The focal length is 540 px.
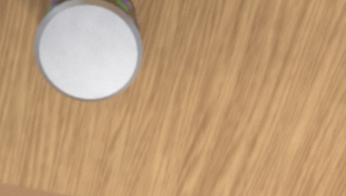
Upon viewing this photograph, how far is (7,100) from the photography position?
0.493 metres

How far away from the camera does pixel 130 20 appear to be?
0.371 metres

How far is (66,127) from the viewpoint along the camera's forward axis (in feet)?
1.665

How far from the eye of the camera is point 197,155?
53.1 cm

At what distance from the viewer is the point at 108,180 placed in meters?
0.531

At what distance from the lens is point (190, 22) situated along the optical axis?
1.590ft

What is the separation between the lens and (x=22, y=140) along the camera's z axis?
0.508 m

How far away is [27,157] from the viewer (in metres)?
0.514

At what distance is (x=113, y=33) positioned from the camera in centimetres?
37.0
